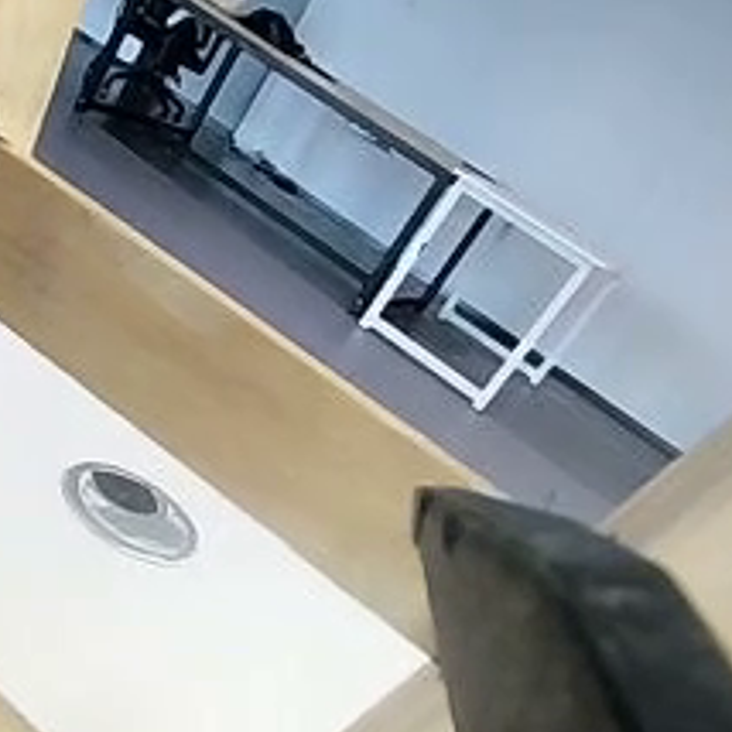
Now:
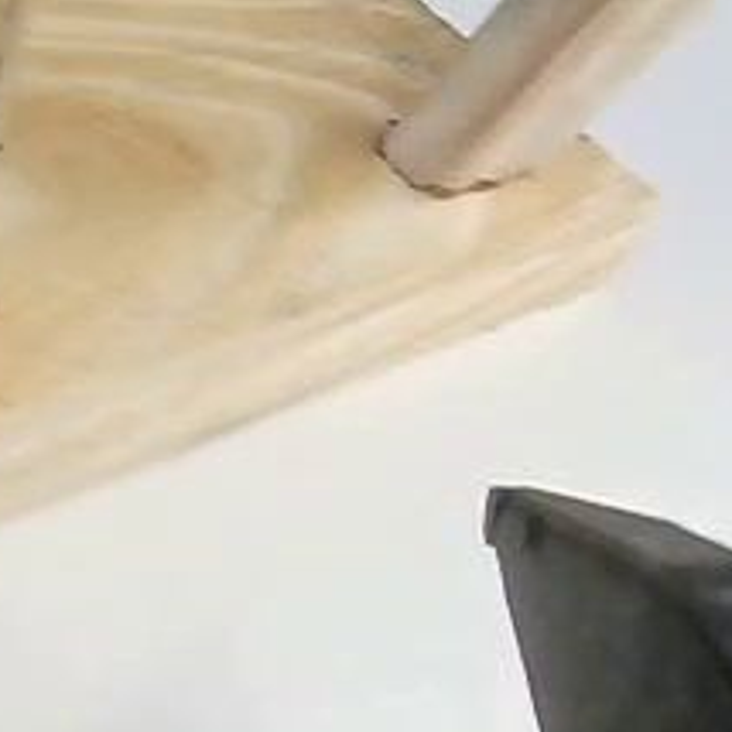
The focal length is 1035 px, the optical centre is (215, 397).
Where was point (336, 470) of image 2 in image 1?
out of view
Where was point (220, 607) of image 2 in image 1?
out of view
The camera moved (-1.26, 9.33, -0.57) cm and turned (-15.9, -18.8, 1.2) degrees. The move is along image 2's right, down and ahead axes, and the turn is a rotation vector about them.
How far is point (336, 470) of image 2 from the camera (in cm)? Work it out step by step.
In image 1: out of view, so can't triangulate
Depth ≈ 18.4 cm
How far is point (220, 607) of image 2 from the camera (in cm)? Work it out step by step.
In image 1: out of view, so can't triangulate
Depth ≈ 15.7 cm
